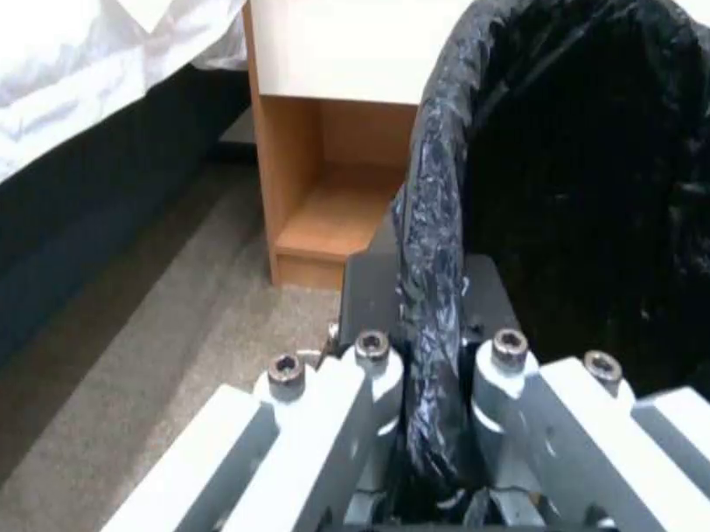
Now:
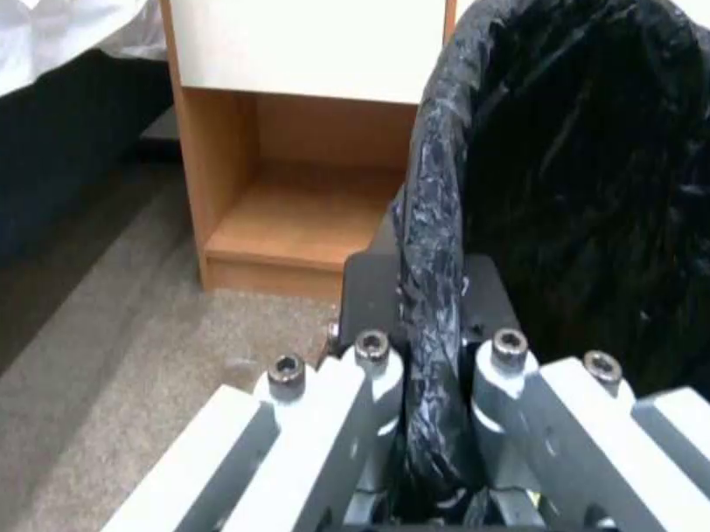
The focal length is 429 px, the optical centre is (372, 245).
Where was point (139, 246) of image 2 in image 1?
[214, 242]
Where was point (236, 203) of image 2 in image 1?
[303, 202]
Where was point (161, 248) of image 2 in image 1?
[233, 244]
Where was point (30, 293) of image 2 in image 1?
[121, 282]
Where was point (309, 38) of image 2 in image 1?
[379, 48]
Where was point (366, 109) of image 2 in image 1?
hidden
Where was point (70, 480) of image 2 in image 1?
[162, 450]
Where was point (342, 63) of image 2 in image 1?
[410, 70]
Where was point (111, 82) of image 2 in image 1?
[197, 92]
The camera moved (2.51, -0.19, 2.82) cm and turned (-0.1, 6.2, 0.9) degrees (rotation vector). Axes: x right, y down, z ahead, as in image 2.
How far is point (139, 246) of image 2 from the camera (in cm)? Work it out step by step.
In image 1: (214, 242)
Lens distortion: small
Corrected for the turn = (214, 242) rotated by (0.1, -6.2, -0.9) degrees = (159, 244)
Parallax in x = 159 - 139 = 20 px
Pixels from centre = 159 - 372 = -213 px
Depth = (focal length · move right - pixels from centre · move ahead) / parallax = (429 · 2.51 - (-213) · 2.82) / 20 = (1076.79 - (-600.66)) / 20 = 1677.45 / 20 = 83.9 cm
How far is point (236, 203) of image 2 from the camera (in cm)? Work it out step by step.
In image 1: (303, 202)
Lens distortion: small, but non-square pixels can throw off triangulation
Estimated depth ≈ 82.3 cm
